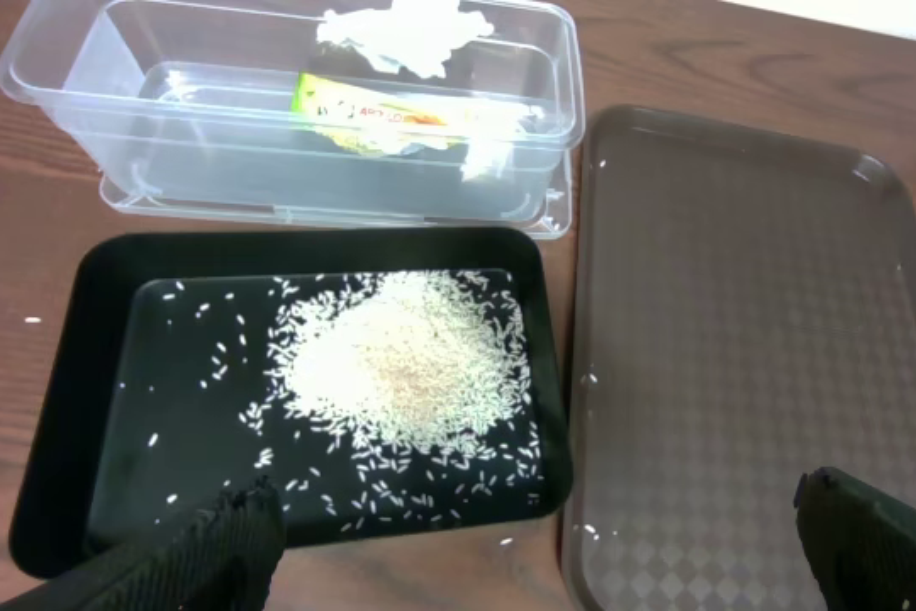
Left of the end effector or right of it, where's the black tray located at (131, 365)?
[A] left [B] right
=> [A] left
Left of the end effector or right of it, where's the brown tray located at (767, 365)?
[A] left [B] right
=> [B] right
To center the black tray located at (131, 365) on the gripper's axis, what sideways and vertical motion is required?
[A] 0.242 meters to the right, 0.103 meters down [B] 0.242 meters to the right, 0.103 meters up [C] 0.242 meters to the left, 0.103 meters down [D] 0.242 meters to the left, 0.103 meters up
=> [C] 0.242 meters to the left, 0.103 meters down
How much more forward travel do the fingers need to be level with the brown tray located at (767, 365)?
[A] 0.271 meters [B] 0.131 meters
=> [A] 0.271 meters
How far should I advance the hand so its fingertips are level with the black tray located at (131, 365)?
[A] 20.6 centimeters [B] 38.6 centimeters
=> [A] 20.6 centimeters
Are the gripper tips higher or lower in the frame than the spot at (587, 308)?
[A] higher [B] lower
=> [B] lower
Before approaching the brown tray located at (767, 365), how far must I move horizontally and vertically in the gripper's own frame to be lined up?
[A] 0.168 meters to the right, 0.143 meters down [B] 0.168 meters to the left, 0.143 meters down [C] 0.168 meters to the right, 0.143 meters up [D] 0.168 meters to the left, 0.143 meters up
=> [A] 0.168 meters to the right, 0.143 meters down
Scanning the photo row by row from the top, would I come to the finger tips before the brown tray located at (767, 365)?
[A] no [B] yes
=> [A] no
